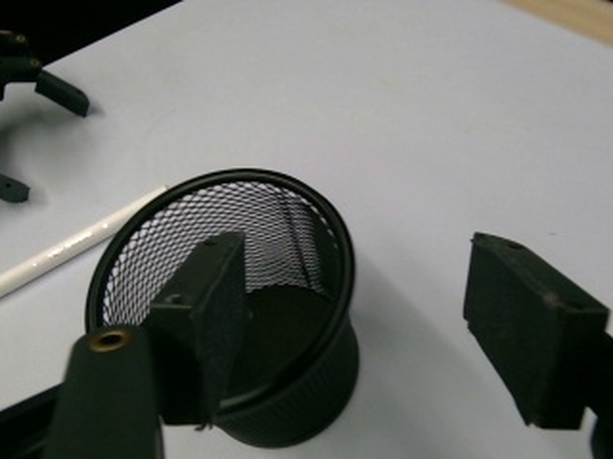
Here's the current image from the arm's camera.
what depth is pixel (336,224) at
Approximately 0.146 m.
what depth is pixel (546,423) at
Approximately 0.072 m.
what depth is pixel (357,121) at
Approximately 0.310 m.
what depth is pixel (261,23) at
Approximately 0.405 m.
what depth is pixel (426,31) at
Approximately 0.361 m.
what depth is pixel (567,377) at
Approximately 0.069 m.
